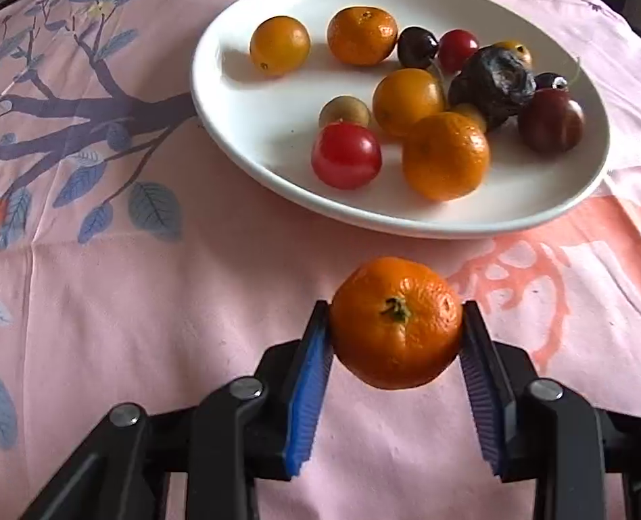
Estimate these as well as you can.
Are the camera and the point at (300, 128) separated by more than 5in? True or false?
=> True.
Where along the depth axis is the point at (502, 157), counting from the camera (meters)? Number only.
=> 0.212
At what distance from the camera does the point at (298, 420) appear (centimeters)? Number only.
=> 8.1
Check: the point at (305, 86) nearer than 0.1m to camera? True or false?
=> False.
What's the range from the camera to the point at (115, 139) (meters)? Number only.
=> 0.214
